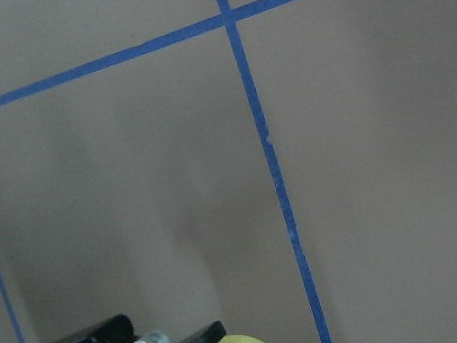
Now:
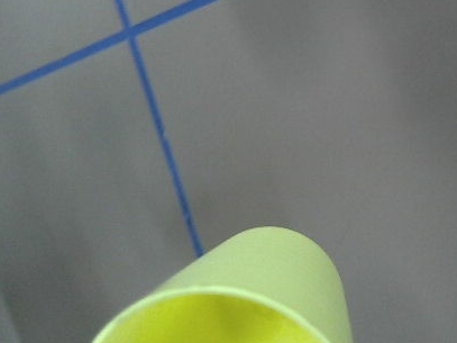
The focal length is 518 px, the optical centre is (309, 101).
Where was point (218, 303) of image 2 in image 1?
out of view
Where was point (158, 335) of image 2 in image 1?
out of view
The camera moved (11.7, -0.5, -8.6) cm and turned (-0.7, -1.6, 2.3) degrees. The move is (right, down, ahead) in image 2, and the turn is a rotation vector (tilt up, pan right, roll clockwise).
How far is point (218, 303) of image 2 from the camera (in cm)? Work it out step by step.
In image 1: out of view, so can't triangulate
Depth by eye ≈ 19.7 cm
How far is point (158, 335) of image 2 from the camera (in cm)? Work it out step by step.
In image 1: out of view, so can't triangulate
Depth by eye ≈ 17.1 cm
